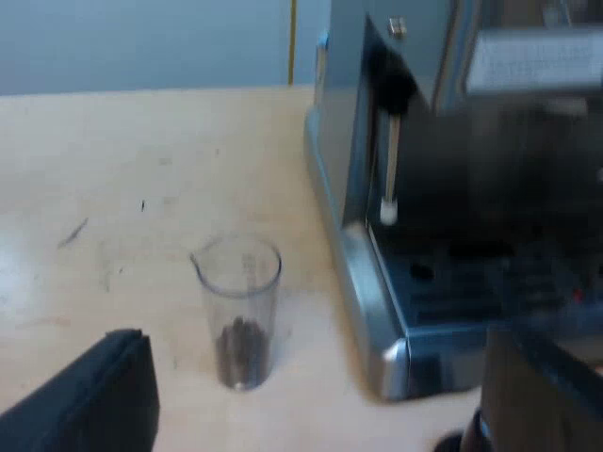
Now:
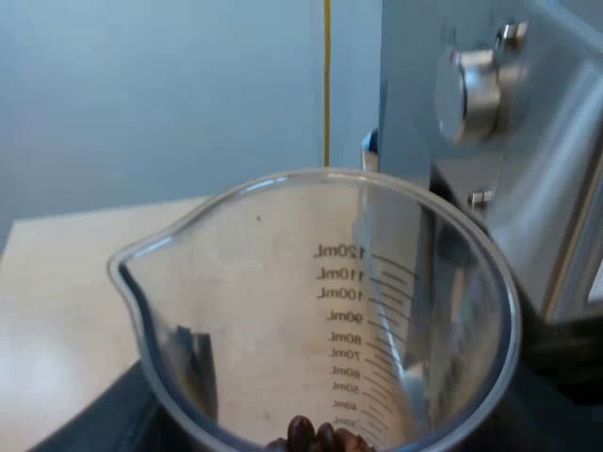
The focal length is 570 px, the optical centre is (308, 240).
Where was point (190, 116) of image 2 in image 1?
[156, 27]
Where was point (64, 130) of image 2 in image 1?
[28, 31]
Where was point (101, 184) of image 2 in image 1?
[62, 90]
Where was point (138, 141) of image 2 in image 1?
[102, 49]
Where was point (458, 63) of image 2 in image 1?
out of view
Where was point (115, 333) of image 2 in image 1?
[75, 196]
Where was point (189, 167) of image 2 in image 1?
[152, 81]
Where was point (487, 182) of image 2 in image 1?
[404, 17]
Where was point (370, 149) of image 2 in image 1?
[324, 47]
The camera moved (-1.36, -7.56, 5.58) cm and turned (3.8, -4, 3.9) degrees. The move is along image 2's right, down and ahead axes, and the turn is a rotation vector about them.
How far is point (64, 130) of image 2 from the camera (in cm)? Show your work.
Same point in image 1: (28, 31)
Lens distortion: small
Without the rotation = (28, 31) rotated by (-3.8, 4, -3.9) degrees = (69, 96)
Disparity in y = 96 − 130 = -34 px
Pixels from centre = 96 − 240 = -144 px
Depth = (focal length × move down − pixels from centre × move ahead) ÷ disparity = (570 × (-7.56) − (-144) × 5.58) ÷ (-34) = (-4309.2 − (-803.52)) ÷ (-34) = -3505.68 ÷ (-34) = 103.1 cm
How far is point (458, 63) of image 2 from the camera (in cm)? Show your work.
Same point in image 1: out of view, so can't triangulate
Depth ≈ 23.4 cm
